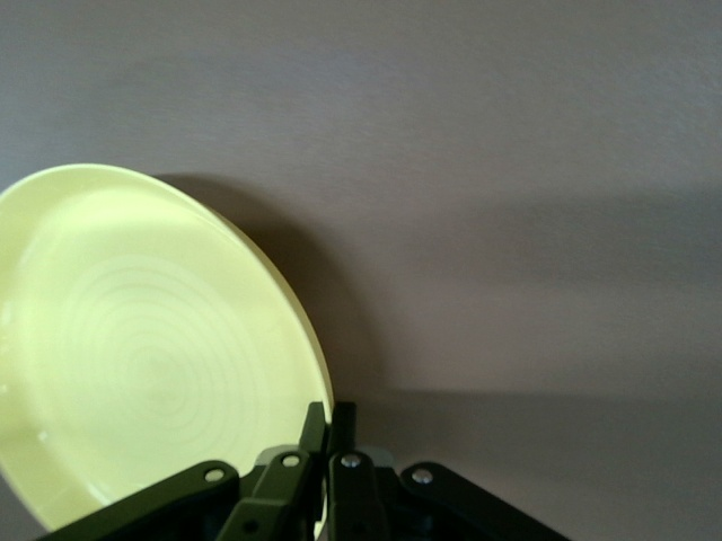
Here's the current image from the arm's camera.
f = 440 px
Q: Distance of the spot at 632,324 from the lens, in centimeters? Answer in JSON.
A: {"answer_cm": 14.7}
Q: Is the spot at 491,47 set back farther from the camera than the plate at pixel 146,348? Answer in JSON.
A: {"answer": false}
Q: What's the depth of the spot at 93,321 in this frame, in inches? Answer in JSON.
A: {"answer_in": 7.6}
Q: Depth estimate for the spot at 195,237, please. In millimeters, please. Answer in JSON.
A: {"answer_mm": 167}
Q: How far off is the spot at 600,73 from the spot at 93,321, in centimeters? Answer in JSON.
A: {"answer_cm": 22.0}
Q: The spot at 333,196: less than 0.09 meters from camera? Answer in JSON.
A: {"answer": false}
